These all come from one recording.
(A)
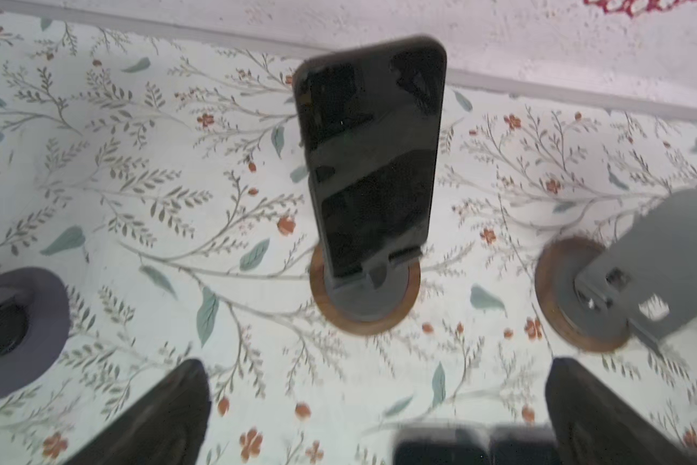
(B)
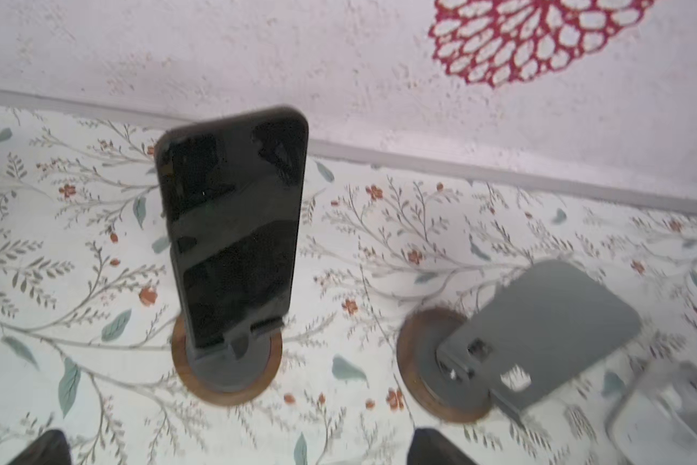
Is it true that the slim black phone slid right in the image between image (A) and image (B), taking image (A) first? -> No
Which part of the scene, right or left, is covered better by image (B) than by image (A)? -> Right
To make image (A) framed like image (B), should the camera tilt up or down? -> Up
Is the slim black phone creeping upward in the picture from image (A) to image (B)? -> No
